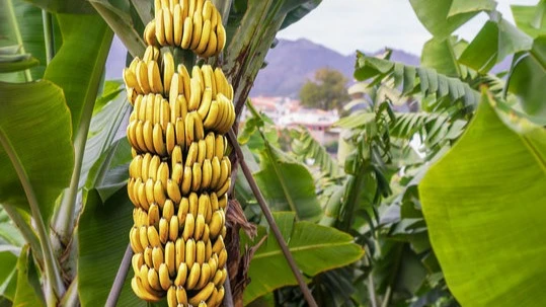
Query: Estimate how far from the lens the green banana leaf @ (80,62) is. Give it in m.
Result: approximately 3.679 metres
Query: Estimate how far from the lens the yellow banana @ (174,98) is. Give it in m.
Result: approximately 2.779 metres
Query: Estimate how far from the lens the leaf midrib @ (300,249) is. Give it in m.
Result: approximately 4.258 metres
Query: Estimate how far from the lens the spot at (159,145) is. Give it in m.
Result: approximately 2.770 metres
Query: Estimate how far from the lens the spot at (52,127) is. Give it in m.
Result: approximately 3.280 metres
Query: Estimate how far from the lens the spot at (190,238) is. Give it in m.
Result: approximately 2.756 metres
